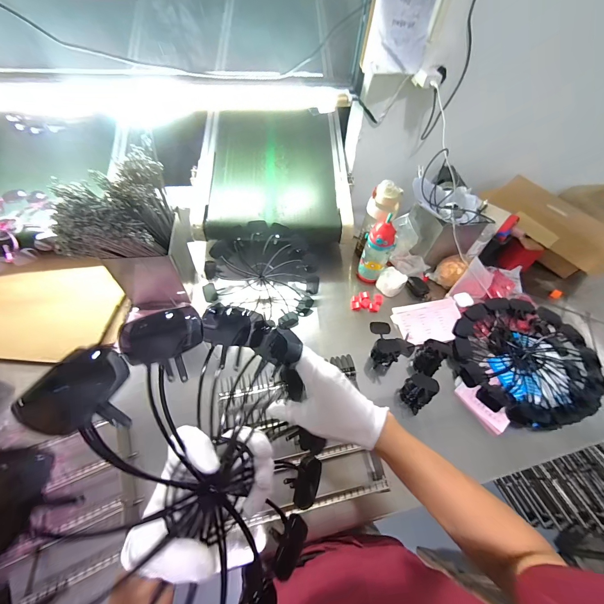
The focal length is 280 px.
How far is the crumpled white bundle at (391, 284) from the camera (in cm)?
86.3
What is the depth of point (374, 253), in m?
0.798
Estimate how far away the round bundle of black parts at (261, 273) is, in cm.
82.8
